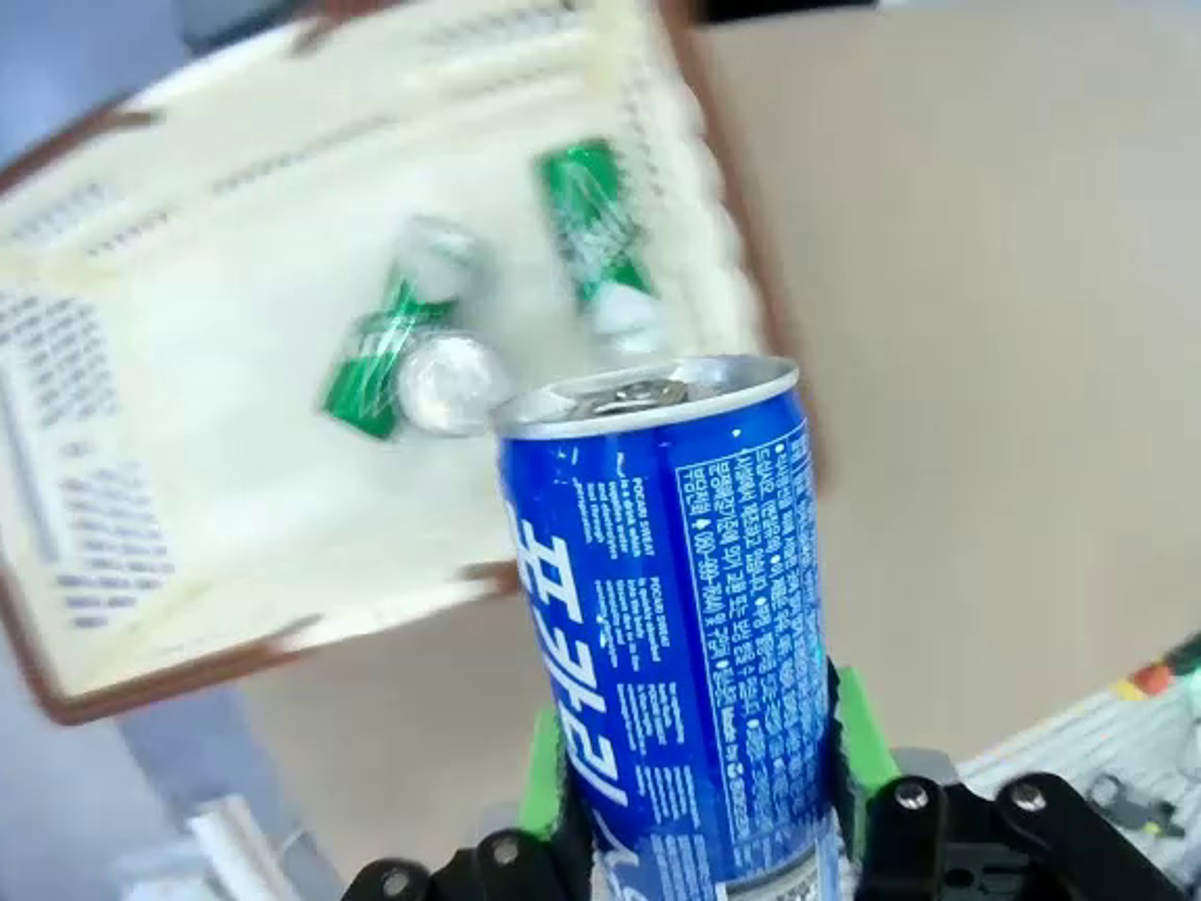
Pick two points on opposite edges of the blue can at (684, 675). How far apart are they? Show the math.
Actual size ≈ 4.5 cm
Edge pixels: (556, 700), (824, 649)
Apparent size = √((824 − 556)² + (700 − 649)²) = 273 px
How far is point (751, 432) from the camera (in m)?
0.10
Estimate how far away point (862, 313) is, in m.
0.50
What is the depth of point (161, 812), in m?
1.12
